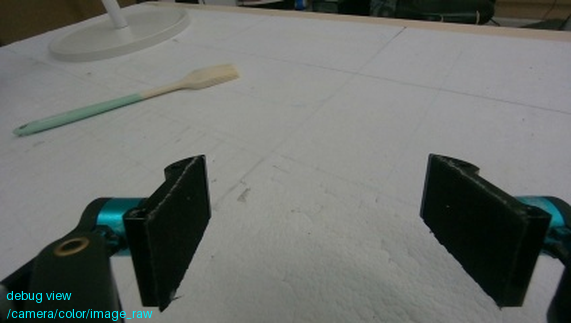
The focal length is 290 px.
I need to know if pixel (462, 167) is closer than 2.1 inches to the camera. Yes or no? no
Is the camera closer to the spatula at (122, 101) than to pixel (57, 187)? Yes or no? no
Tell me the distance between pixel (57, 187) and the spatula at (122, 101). around 4.3 inches
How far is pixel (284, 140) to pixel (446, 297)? around 4.9 inches
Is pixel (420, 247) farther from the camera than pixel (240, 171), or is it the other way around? pixel (240, 171)
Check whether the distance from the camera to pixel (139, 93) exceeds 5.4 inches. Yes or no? yes
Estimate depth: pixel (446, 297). around 4.3 inches
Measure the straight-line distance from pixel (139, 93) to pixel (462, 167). around 11.1 inches
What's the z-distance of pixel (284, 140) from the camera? around 7.8 inches
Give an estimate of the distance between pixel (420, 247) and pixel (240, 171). around 4.2 inches
